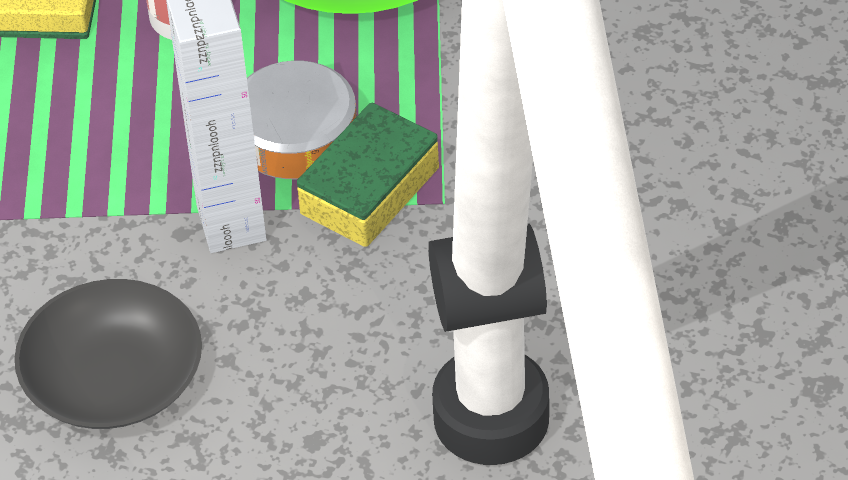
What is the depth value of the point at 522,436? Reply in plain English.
The photo places the point at 522,436 at a depth of 1.77 m.
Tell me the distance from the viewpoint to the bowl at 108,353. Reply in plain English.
Relative to the camera, the bowl at 108,353 sits at a depth of 1.85 m.
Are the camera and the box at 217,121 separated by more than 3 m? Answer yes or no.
No.
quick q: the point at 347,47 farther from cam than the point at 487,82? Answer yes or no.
Yes.
